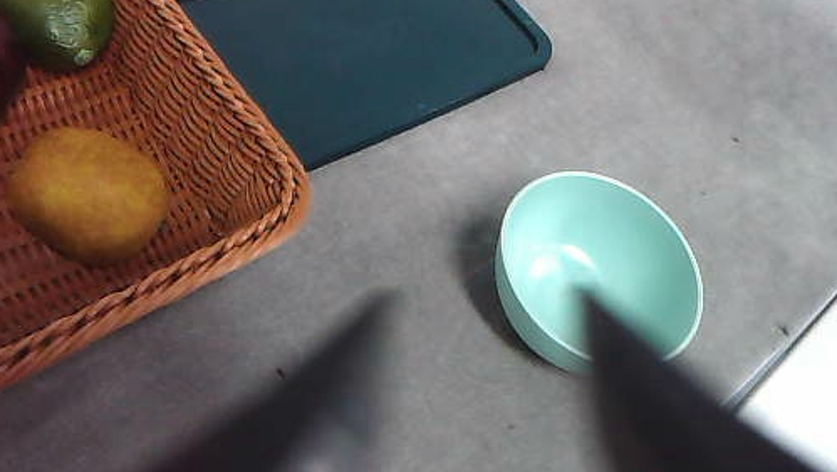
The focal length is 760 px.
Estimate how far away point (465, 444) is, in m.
0.388
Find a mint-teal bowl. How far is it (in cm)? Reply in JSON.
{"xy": [597, 267], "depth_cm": 46.8}
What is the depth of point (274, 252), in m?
0.419
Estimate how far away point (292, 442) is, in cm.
7.9
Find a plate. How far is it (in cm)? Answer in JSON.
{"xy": [358, 41], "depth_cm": 53.4}
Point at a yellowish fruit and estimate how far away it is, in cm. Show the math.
Location: (89, 195)
Edge pixels: (25, 151), (153, 236)
Apparent size = sqrt((153 - 25)^2 + (236 - 151)^2) = 154 px
True size: about 6.8 cm
Distance = focal length * true size / apparent size = 760 * 6.8 / 154 = 33.6 cm
